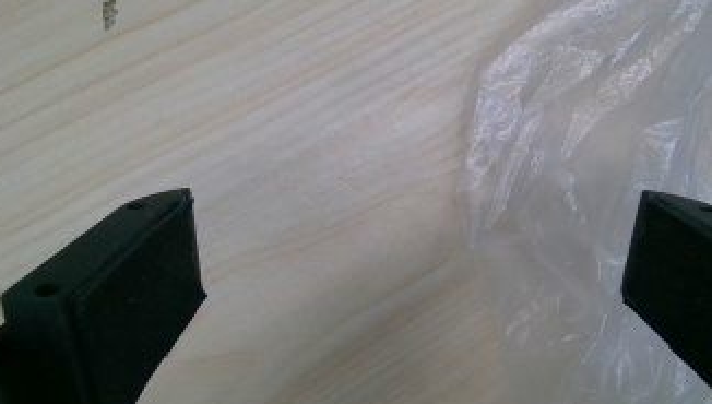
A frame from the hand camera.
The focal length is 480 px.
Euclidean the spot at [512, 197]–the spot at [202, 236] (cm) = 10.9
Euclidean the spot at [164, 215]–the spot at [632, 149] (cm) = 15.6
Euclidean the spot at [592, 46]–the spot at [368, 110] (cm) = 8.9
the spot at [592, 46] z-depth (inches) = 6.9
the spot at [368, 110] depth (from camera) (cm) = 17.5
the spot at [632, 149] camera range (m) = 0.165
